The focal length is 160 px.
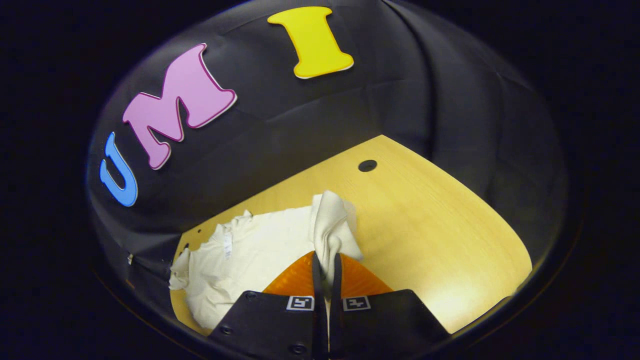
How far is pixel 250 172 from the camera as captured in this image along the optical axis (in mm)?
463

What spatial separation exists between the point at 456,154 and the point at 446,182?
0.250 m

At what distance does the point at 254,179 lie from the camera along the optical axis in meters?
0.489

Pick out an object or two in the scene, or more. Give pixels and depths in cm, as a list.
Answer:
- sleeve (330, 225): 14.4 cm
- worktop (425, 225): 21.9 cm

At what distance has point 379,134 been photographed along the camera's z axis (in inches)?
20.88

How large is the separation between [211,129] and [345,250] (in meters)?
0.426

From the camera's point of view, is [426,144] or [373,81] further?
[426,144]

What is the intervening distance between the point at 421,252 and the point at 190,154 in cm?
58.3

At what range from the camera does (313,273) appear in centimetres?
9.8

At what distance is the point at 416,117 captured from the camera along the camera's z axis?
1.404 ft

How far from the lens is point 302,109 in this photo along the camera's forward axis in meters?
0.385

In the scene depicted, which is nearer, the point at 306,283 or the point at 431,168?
the point at 306,283

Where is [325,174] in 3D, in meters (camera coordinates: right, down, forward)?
(0.014, -0.034, 0.469)

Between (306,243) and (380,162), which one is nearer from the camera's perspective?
(306,243)

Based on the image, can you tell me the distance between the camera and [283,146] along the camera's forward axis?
0.444 metres

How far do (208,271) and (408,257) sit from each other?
1.469 feet

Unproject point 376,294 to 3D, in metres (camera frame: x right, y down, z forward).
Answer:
(0.031, 0.069, 0.065)

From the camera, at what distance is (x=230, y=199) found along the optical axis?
20.05 inches
